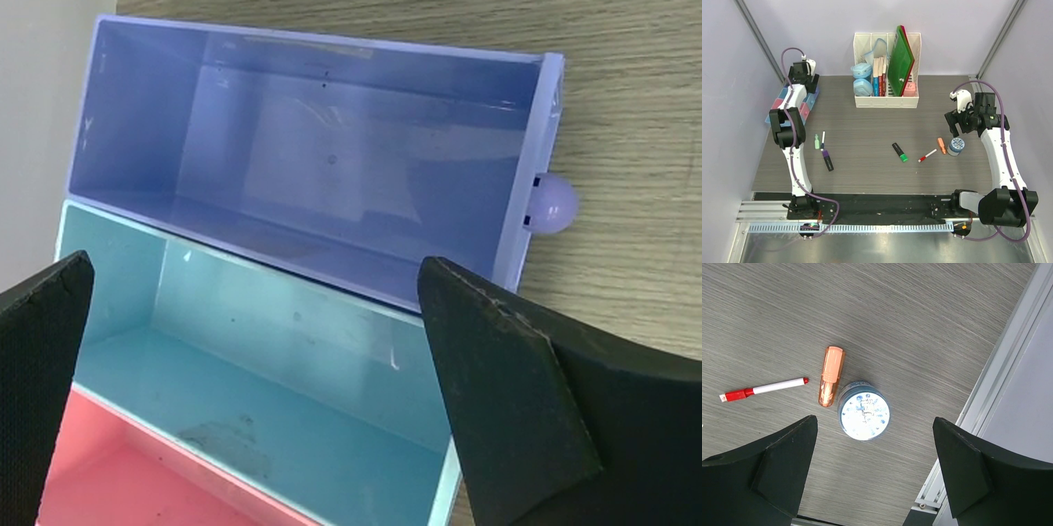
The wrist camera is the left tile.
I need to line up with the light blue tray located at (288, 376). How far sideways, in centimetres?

1.0 cm right

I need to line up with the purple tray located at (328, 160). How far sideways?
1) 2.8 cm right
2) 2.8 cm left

1

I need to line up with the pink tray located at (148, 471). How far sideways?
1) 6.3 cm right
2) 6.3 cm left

2

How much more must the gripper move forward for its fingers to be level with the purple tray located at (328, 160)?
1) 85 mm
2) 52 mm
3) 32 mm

1

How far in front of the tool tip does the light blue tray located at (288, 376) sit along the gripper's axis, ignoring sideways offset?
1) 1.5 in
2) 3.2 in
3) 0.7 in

3

